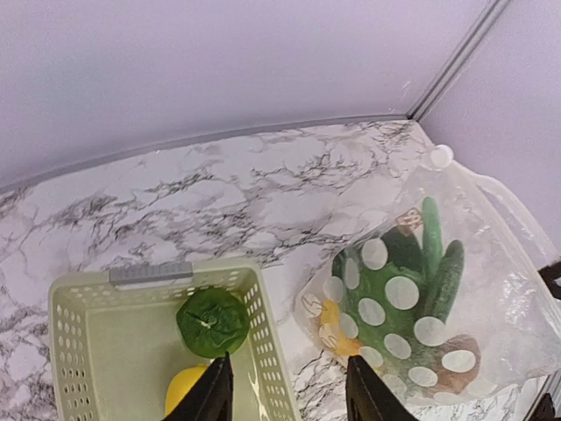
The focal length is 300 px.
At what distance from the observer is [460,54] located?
0.517 m

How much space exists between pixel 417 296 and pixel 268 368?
162mm

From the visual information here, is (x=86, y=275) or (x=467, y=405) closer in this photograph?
(x=86, y=275)

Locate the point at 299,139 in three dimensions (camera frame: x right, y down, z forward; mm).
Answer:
(23, -133, 503)

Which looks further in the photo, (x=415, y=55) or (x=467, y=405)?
(x=415, y=55)

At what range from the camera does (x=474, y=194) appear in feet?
0.575

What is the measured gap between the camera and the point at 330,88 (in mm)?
501

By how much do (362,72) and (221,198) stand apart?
0.346 metres

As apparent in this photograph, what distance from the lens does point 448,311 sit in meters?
0.195

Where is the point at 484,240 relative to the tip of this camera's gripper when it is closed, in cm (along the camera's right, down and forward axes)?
(13.6, -3.6, 8.1)

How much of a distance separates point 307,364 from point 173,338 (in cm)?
15.8

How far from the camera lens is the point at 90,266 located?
0.994 feet

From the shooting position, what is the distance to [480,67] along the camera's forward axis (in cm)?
50.4

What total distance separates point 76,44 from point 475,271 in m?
0.437

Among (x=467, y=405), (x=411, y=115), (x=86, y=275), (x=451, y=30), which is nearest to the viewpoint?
(x=86, y=275)

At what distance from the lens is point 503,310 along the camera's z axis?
6.40 inches

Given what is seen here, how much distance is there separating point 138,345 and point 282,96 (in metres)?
0.425

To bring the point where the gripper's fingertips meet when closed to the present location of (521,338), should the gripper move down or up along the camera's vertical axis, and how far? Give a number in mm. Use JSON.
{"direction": "down", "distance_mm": 32}

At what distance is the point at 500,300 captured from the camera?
0.165 m

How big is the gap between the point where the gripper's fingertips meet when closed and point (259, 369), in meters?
0.237

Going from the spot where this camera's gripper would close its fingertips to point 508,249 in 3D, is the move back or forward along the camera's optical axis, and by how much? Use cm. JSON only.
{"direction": "forward", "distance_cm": 6.6}

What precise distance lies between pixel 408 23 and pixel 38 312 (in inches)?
27.63

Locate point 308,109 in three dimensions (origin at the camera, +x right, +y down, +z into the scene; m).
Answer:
(0.043, -0.201, 0.531)

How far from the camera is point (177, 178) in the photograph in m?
0.398

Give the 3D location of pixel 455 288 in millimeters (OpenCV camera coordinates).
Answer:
(125, 54, 190)

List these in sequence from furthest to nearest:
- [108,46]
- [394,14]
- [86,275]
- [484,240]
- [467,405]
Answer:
[394,14], [467,405], [108,46], [86,275], [484,240]

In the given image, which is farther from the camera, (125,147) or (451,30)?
(451,30)
